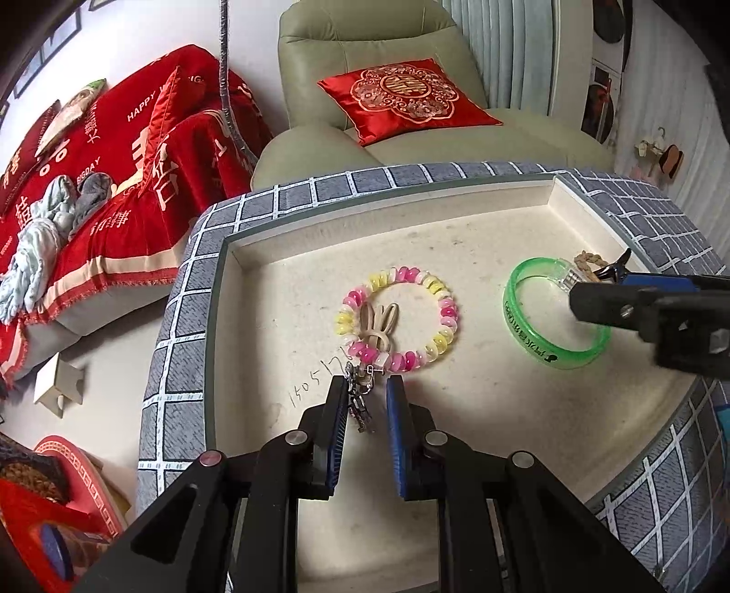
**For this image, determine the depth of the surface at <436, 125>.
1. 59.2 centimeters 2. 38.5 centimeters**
1

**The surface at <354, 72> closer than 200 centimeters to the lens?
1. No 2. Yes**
2

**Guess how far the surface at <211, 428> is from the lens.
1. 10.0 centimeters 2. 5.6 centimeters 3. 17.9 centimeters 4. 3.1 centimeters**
1

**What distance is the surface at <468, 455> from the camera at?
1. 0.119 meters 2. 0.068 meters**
2

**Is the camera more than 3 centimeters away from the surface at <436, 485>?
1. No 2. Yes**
2

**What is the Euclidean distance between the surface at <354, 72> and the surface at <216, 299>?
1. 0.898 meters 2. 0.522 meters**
1

